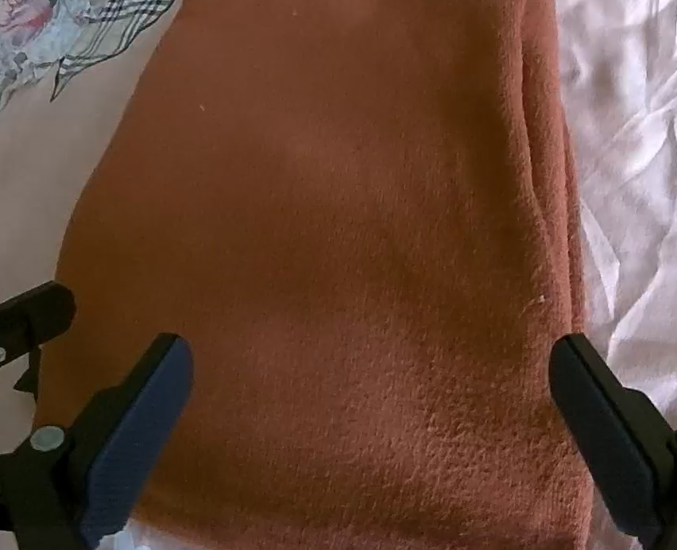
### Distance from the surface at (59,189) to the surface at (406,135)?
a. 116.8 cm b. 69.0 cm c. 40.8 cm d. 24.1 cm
d.

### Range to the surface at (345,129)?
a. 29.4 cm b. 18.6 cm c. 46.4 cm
b.

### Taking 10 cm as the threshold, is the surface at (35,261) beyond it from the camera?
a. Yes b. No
a.

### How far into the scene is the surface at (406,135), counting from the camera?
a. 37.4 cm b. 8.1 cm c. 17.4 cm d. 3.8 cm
c.

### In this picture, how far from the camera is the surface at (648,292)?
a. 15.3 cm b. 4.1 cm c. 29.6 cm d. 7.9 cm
a.

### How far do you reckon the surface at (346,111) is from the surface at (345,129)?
1.0 cm.

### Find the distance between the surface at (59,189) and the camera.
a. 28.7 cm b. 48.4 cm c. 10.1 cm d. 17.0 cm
a.

